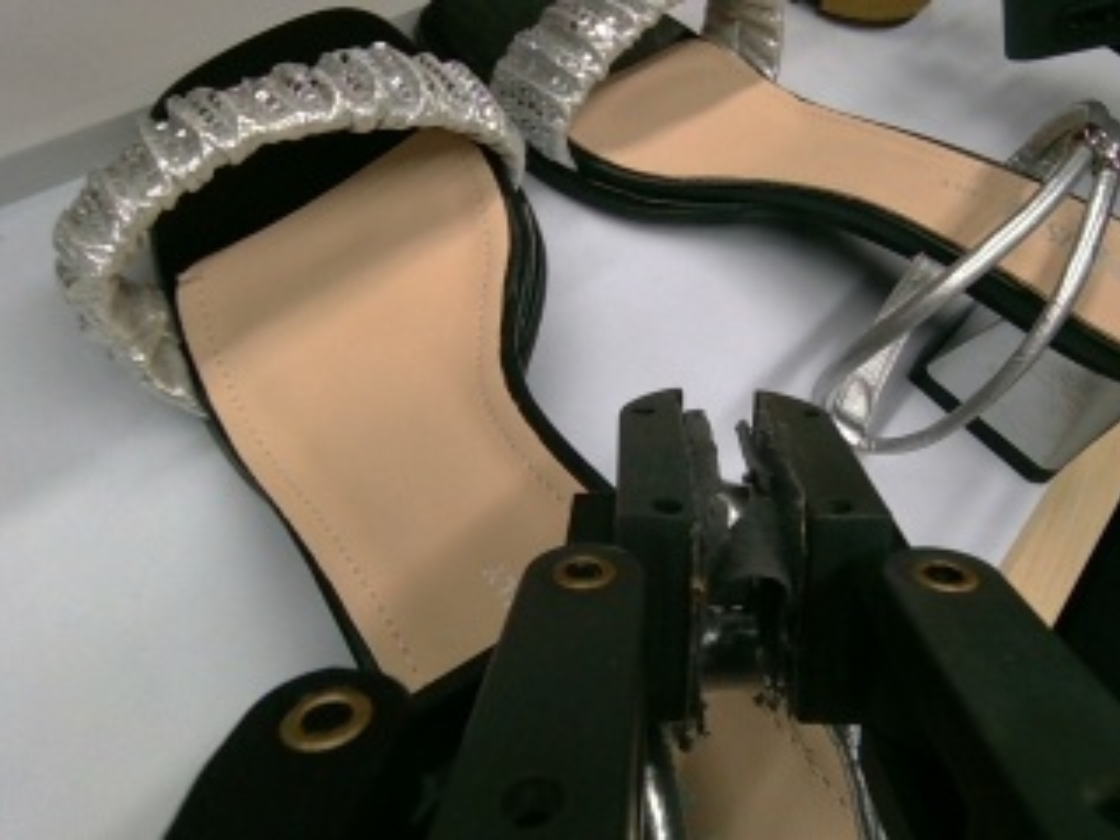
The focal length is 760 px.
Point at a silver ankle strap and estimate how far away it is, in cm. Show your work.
Pixel: (1079, 145)
Edges: (960, 258), (1049, 342)
Size in pixels = √((1049 - 960)² + (342 - 258)²) = 122 px
Real size ≈ 2.7 cm
Depth = focal length · real size / size in pixels = 760 · 2.7 / 122 = 16.8 cm
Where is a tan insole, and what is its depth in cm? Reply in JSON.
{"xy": [687, 117], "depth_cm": 23.8}
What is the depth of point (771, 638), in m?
0.09
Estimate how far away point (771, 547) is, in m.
0.09
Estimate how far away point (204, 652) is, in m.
0.15
